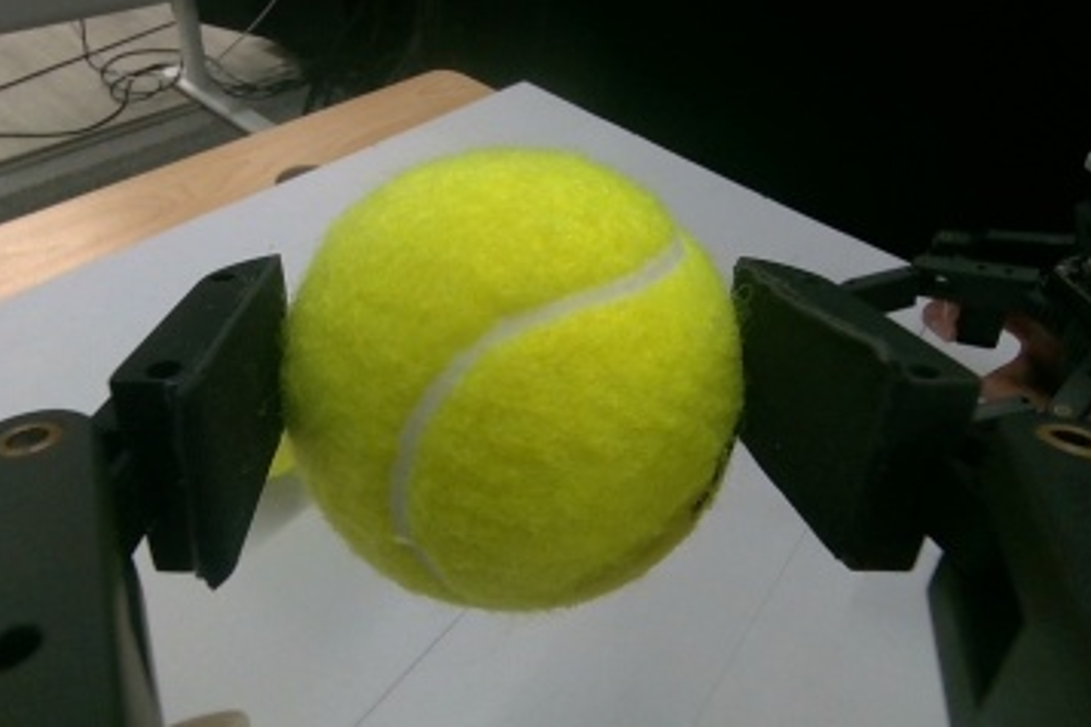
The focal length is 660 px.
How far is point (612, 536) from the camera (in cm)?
8.4
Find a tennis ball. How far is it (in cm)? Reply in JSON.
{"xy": [514, 371], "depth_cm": 7.7}
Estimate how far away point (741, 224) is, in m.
0.50
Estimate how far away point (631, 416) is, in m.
0.08
